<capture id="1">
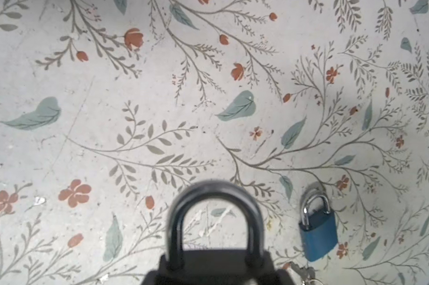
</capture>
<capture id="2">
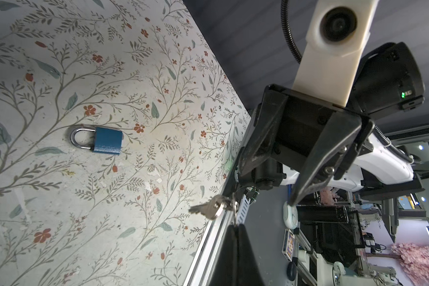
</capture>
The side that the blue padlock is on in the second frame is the left.
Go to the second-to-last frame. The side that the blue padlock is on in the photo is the right.
